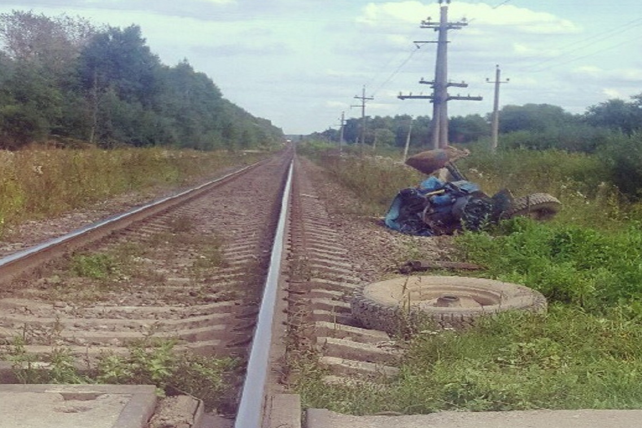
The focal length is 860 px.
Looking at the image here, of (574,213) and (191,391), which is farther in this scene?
(574,213)

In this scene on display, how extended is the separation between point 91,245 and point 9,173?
6.57m

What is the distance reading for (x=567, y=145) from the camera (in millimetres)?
42976

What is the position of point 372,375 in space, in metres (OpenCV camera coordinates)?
(0.29, 0.92, 4.93)

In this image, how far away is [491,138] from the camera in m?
46.7

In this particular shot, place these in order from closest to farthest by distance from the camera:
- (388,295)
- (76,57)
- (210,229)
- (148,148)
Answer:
1. (388,295)
2. (210,229)
3. (148,148)
4. (76,57)

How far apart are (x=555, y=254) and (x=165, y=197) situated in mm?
11035

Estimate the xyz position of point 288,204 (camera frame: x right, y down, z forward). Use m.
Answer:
(-0.64, -0.20, 17.16)

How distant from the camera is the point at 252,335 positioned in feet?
17.6

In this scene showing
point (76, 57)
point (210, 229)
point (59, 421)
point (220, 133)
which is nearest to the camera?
point (59, 421)

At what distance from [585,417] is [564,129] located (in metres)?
46.9

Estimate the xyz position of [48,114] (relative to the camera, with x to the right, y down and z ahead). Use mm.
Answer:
(-10499, -3844, 33429)

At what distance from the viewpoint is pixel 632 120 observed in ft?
164

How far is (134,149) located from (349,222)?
2079 cm

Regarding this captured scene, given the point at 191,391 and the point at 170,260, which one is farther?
the point at 170,260

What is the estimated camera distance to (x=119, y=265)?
8655 mm

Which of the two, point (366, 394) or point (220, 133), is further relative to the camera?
point (220, 133)

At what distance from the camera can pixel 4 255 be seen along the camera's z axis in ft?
30.4

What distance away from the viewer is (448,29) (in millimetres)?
41467

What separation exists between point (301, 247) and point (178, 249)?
5.01 feet

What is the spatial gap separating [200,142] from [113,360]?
55.1 meters

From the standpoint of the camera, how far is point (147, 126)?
143 feet

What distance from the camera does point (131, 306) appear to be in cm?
685
